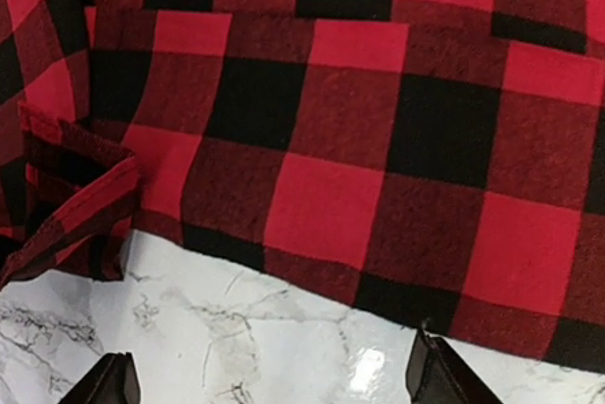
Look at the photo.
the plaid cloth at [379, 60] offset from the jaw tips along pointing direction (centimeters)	11.2
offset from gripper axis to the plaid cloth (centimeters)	right 4.7, up 3.7
